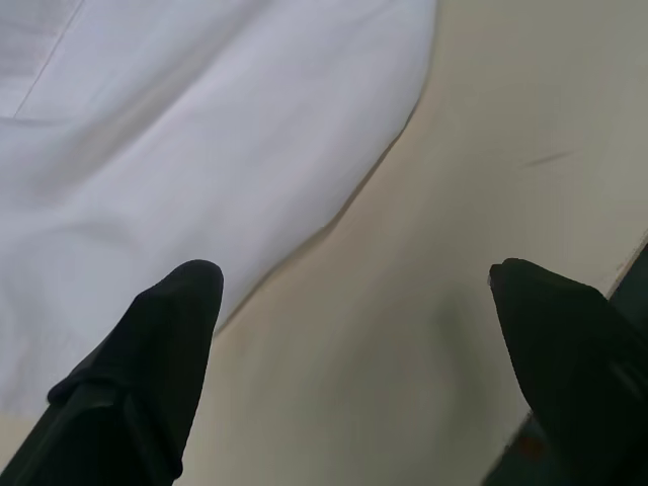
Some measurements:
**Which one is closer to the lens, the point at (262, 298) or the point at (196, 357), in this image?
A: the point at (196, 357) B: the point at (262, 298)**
A

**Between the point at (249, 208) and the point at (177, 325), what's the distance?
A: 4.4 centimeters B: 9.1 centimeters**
B

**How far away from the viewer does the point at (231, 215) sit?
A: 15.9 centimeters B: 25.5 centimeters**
A

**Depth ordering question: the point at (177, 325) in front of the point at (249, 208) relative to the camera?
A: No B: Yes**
B

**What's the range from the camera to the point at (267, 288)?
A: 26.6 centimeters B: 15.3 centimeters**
B

